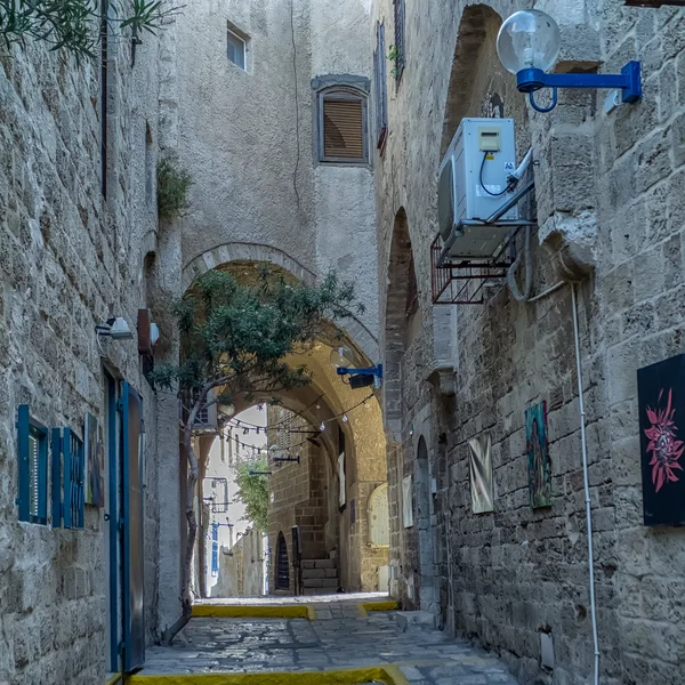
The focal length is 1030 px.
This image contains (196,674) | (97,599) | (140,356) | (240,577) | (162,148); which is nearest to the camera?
(97,599)

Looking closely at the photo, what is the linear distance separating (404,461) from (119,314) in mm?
5954

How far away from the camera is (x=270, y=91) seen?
14.4 metres

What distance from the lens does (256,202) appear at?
13.9m

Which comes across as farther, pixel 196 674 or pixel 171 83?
pixel 171 83

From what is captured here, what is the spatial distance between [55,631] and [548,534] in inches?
118

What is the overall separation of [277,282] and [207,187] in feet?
5.12

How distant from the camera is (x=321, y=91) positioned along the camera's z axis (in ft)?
47.9

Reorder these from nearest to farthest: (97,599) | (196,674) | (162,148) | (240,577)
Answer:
(97,599), (196,674), (162,148), (240,577)

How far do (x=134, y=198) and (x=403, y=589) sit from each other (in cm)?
617

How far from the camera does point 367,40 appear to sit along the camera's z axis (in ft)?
48.5

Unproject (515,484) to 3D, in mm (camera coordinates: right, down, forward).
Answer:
(1172, 963, 6969)

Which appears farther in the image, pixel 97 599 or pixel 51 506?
pixel 97 599

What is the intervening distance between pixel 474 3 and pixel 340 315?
5076 mm

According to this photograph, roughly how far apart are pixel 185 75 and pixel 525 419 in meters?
8.74

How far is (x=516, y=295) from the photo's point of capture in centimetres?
648

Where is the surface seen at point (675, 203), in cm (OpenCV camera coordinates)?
(140, -58, 433)

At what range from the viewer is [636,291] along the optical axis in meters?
4.70

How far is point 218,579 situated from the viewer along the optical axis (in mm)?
45688

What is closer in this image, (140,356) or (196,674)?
(196,674)

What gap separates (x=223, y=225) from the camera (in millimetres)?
13633

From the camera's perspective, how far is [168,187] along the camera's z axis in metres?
12.0

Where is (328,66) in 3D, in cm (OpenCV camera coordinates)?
(-20, -395, 1473)
